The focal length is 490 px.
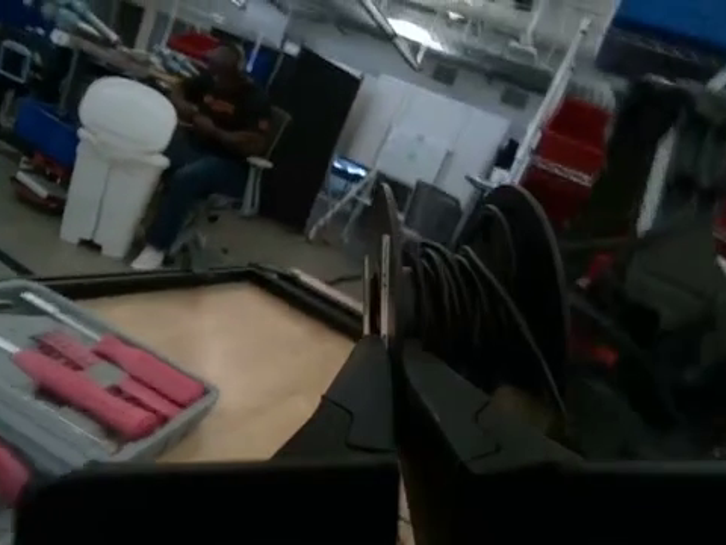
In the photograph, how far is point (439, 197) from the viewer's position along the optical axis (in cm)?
364.4

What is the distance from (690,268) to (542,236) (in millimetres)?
223

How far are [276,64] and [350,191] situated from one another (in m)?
1.211

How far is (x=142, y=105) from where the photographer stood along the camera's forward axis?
2.437 meters

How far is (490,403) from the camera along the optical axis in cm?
7.4

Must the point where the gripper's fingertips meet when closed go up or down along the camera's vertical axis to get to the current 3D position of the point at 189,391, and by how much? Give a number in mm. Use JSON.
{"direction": "down", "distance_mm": 67}

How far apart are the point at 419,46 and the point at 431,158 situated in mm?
1226

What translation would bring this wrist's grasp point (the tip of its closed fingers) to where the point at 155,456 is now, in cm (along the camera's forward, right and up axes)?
(19.7, -14.0, -9.7)

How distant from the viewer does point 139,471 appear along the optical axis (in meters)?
0.035

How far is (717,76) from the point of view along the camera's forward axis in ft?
5.375

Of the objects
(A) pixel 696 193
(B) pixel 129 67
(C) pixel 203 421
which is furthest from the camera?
(B) pixel 129 67

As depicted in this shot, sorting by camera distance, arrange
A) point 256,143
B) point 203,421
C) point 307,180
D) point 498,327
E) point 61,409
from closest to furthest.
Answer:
point 498,327 → point 61,409 → point 203,421 → point 256,143 → point 307,180

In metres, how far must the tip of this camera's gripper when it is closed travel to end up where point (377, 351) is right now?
0.015

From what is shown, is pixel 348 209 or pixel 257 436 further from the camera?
pixel 348 209

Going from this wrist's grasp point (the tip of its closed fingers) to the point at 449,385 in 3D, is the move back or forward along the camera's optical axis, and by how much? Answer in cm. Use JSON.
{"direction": "back", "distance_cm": 2.9}

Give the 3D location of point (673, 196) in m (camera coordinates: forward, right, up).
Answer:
(0.329, 0.207, 0.051)

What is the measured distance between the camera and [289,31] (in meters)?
4.729

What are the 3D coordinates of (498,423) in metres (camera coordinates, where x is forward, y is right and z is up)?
(0.068, 0.019, -0.021)

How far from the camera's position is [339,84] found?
3868 millimetres

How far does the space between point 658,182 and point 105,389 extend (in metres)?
0.399

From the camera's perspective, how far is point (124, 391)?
0.332m

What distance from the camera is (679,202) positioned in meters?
0.326

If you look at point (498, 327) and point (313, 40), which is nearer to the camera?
point (498, 327)

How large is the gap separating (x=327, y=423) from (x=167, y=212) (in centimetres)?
280.1

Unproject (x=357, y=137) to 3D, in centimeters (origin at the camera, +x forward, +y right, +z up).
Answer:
(431.0, -5.0, 118.4)

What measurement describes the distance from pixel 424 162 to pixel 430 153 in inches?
3.53
